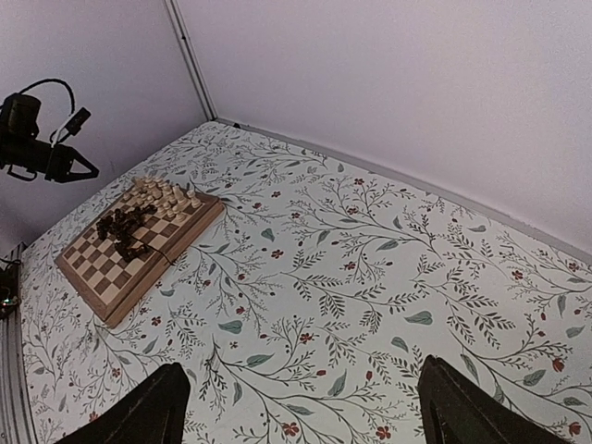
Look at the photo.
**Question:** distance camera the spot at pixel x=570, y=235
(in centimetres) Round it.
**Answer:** 34 cm or so.

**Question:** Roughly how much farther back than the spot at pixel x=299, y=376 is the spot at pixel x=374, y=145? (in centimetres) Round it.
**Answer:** Something like 25 cm.

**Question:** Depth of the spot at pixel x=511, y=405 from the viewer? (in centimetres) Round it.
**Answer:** 22 cm or so.

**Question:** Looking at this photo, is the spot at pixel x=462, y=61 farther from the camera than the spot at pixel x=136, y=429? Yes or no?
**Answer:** Yes.

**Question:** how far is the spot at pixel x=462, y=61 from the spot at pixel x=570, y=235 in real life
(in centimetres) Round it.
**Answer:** Best guess: 29 cm.

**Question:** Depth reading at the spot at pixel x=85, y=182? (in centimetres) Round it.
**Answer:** Its depth is about 79 cm.

